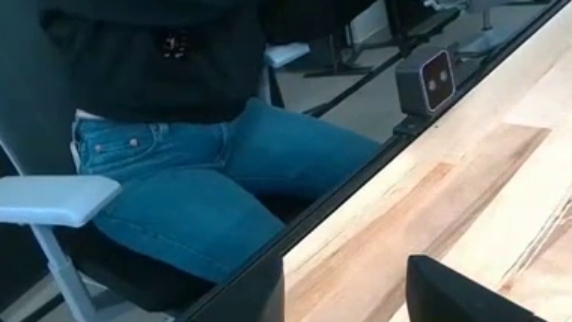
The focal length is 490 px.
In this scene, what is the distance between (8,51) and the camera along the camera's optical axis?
67.1 centimetres

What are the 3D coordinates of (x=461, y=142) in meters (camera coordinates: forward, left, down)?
(0.392, -0.143, -0.015)

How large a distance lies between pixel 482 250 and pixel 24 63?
64.7cm

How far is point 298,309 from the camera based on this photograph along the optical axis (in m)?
0.292

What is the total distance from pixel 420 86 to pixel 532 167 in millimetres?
115

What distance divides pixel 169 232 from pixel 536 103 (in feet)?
1.319

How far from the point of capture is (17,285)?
1487mm

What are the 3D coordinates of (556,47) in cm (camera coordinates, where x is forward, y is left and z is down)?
(48.7, -27.3, -11.5)

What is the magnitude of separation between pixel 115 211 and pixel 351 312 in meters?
0.384

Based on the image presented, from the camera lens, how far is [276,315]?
0.283 feet

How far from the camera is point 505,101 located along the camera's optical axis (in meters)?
0.425

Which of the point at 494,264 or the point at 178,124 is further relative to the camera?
the point at 178,124

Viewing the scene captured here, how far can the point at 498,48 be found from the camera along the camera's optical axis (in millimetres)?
521

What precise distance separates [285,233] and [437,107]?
0.588 ft

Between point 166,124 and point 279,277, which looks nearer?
point 279,277

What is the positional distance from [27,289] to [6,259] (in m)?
0.123

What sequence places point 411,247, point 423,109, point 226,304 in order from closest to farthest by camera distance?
point 226,304 → point 411,247 → point 423,109

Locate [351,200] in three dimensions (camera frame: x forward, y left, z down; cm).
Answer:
(36.9, -5.0, 3.1)

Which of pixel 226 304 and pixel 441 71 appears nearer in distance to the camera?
pixel 226 304

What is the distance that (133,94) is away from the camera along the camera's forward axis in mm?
588

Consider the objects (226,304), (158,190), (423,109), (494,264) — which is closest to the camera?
(226,304)

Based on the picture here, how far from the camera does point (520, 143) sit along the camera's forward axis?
36.6 centimetres

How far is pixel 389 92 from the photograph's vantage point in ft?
8.709
